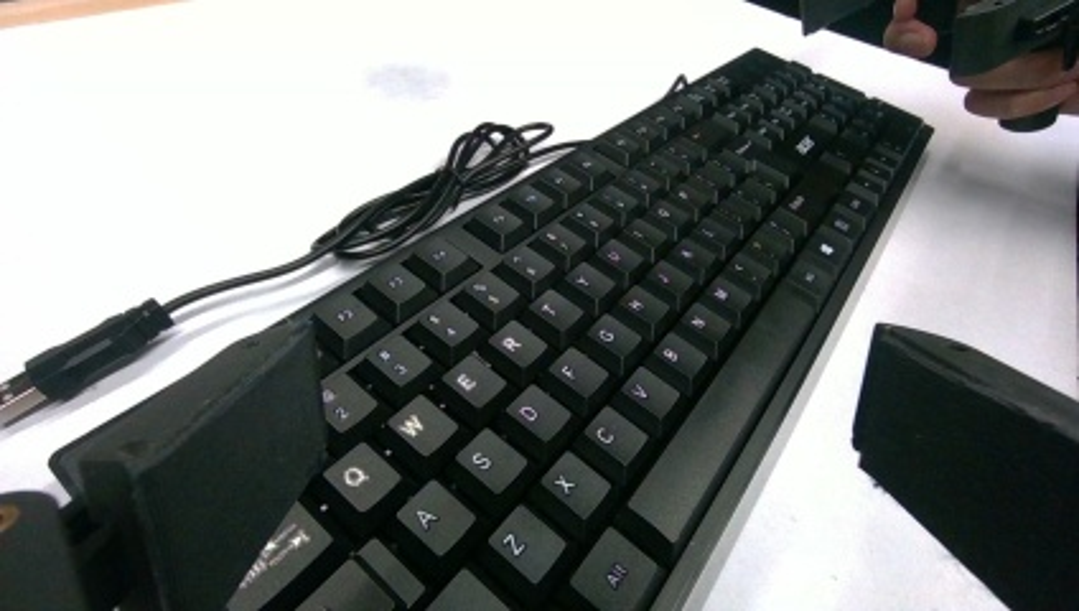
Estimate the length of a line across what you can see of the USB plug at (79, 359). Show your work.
Physical size ≈ 1.3 cm
Endpoints: (70, 341), (91, 382)
Size in the image = sqrt((91 - 70)^2 + (382 - 341)^2) = 46 px
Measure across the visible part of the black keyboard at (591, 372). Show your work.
Physical size ≈ 12.8 cm
Endpoints: (382, 262), (756, 459)
Size in the image = sqrt((756 - 382)^2 + (459 - 262)^2) = 423 px
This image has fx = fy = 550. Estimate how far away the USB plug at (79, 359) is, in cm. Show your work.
Depth = focal length * physical size / size in the image = 550 * 1.3 / 46 = 15.5 cm
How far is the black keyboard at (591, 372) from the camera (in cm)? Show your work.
Depth = focal length * physical size / size in the image = 550 * 12.8 / 423 = 16.6 cm
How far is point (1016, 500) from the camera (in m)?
0.060
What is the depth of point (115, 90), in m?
0.262
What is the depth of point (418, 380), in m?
0.149
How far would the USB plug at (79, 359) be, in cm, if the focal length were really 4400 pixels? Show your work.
Depth = focal length * physical size / size in the image = 4400 * 1.3 / 46 = 124.3 cm
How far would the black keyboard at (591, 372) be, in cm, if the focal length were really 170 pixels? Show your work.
Depth = focal length * physical size / size in the image = 170 * 12.8 / 423 = 5.1 cm
